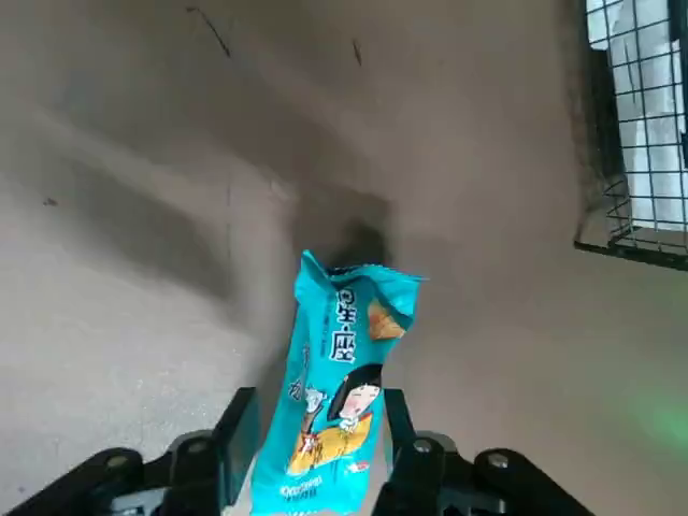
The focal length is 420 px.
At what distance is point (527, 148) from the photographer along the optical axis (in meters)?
0.22

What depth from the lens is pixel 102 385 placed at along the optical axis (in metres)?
0.17

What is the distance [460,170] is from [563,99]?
0.242 feet

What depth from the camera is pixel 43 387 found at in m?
0.16

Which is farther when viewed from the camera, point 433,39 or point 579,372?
point 579,372

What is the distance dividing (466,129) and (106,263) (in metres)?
0.17

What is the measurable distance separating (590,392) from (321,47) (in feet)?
0.91

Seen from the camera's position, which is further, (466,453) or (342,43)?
(466,453)

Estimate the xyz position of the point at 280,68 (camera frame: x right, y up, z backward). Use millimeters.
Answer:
(-26, 77, -167)

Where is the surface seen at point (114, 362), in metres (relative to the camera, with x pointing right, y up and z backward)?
(-0.093, -0.042, -0.167)

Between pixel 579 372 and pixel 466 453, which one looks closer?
pixel 466 453

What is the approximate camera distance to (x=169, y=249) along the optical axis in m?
0.17

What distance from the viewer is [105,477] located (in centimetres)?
9.4

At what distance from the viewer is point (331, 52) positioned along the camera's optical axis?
0.17 metres

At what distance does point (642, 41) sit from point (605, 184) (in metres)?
0.09

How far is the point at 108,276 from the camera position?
15.9cm

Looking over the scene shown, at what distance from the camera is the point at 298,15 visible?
16.5 centimetres

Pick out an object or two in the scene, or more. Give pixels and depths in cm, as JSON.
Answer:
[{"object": "teal chips packet", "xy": [334, 376], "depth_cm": 16.1}]
